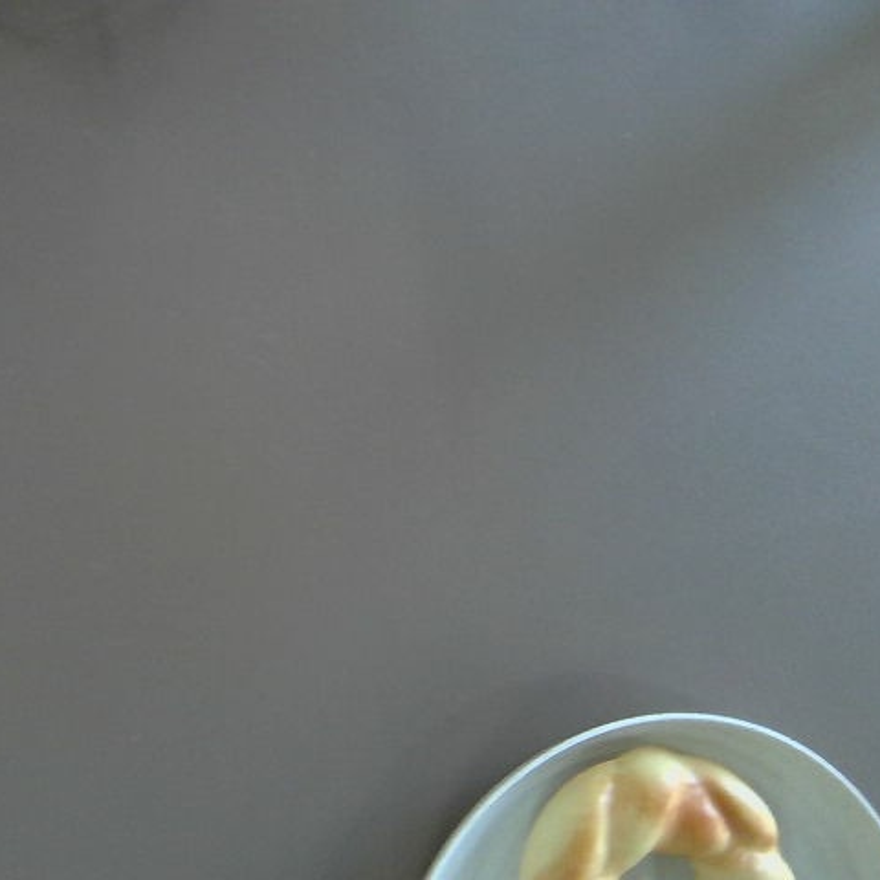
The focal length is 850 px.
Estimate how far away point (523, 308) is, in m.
0.36
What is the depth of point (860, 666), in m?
0.36
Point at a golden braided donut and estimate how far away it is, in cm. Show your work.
Position in the image: (662, 802)
Edges: (539, 813), (770, 813)
Size in the image = 770 - 539 = 231 px
True size ~ 8.9 cm
Depth = focal length * true size / size in the image = 850 * 8.9 / 231 = 32.7 cm
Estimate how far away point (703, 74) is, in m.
0.38
